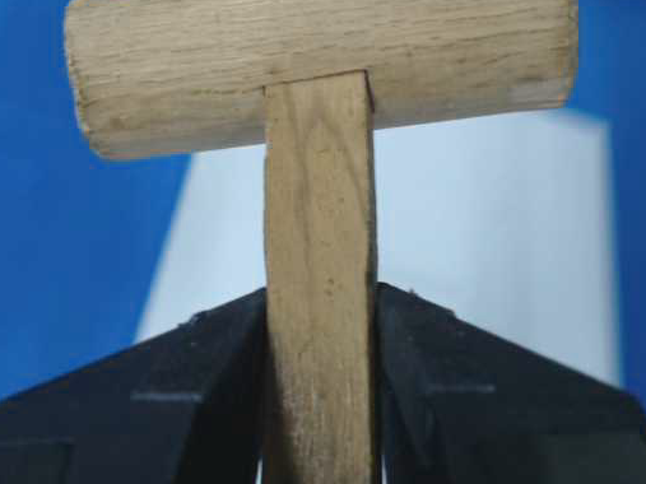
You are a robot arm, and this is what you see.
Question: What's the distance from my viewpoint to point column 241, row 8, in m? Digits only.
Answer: 0.143

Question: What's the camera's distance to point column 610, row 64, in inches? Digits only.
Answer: 19.2

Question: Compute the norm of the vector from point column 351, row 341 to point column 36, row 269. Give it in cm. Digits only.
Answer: 23.3

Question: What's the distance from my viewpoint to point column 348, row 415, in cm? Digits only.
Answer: 12.3

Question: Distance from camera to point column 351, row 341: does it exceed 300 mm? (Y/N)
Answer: N

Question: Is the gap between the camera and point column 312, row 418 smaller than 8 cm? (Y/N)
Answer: N

